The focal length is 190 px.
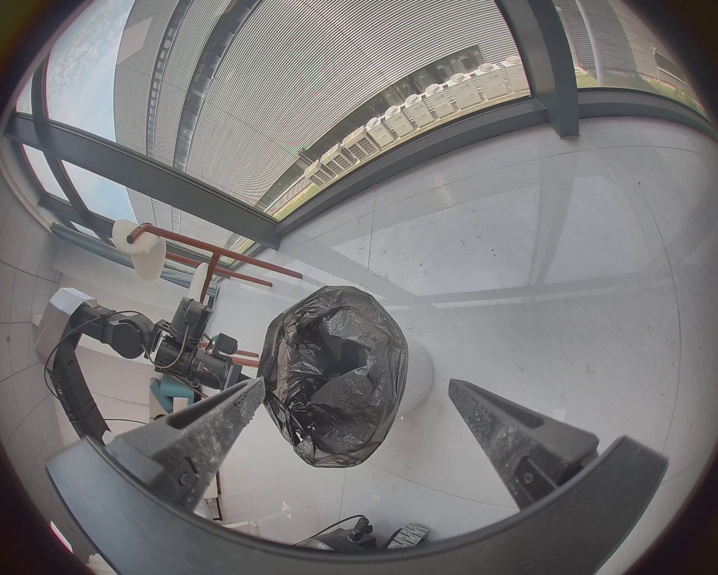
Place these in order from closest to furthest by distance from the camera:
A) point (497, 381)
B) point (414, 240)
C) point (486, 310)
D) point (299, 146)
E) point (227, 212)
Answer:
point (497, 381) < point (486, 310) < point (414, 240) < point (299, 146) < point (227, 212)

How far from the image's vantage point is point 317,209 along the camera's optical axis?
89.9 cm

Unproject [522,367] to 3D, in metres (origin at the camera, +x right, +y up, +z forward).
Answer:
(0.308, -0.148, 0.281)

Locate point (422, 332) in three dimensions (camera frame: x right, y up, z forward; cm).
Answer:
(15.2, -10.4, 44.3)

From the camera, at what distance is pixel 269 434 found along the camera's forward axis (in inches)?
29.79

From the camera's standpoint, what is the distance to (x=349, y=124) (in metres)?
0.552

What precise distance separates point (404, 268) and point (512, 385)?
38.0 centimetres

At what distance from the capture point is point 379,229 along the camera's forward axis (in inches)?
24.95

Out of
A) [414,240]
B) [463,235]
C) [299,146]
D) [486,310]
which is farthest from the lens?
[299,146]

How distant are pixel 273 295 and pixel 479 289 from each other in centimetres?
100.4

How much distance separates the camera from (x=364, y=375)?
220 mm

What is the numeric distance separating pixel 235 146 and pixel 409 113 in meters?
0.717

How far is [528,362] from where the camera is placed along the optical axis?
27.5 centimetres

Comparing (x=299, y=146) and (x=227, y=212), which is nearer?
(x=299, y=146)

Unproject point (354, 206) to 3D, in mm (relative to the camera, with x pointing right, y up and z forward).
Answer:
(-16, 338, 764)

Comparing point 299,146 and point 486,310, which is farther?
point 299,146

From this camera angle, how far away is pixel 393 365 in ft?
0.755

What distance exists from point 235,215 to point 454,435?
1354mm

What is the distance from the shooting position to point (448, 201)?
480mm

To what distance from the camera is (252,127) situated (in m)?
0.559

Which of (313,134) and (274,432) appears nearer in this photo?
(313,134)

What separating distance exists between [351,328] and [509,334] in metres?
0.311

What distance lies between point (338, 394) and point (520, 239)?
45.9 centimetres
